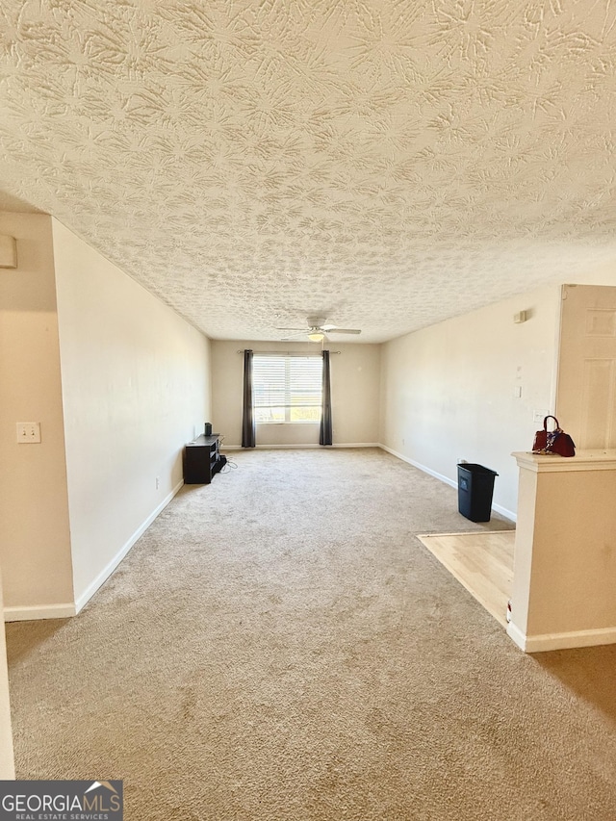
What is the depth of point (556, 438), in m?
1.75
